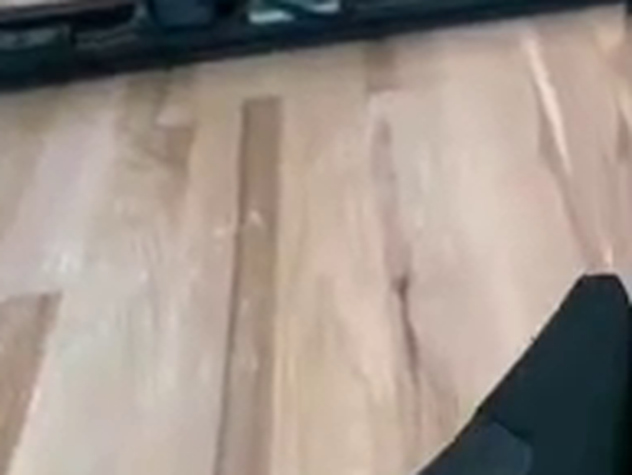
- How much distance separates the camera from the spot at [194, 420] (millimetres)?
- Approx. 401 mm
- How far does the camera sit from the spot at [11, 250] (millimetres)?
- Approx. 510 mm
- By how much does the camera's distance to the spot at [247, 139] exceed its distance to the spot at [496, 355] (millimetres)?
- Approx. 156 mm
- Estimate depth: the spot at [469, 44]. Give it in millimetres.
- Approx. 591 mm
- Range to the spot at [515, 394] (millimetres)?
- Approx. 76 mm
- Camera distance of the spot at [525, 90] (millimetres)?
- Approx. 541 mm
